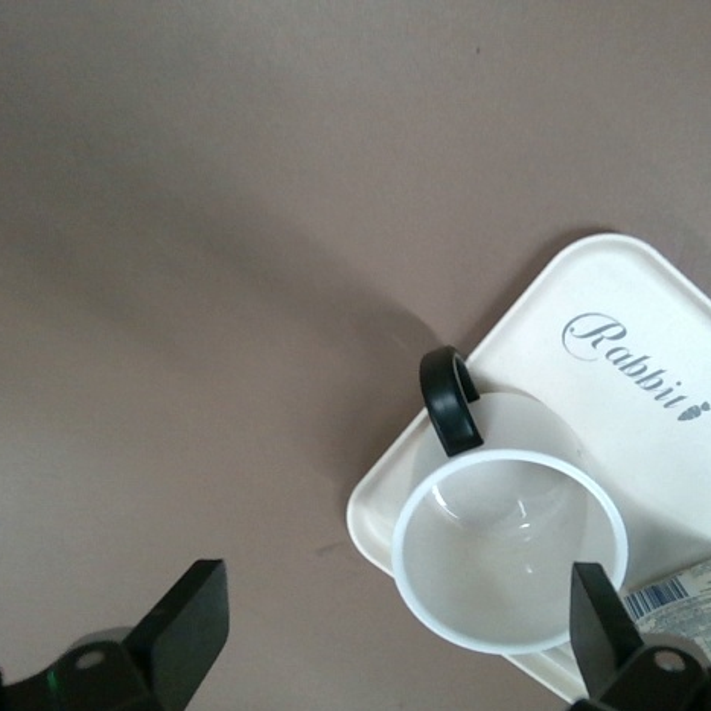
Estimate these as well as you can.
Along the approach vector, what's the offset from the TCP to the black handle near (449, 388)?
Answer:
7.6 centimetres
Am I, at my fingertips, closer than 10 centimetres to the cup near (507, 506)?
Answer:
No
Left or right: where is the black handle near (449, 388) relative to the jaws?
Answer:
Right
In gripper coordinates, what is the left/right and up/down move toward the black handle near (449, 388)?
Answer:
Right 1.6 centimetres, up 4.9 centimetres
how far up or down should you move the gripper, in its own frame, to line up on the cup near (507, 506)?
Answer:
Down 2.5 centimetres
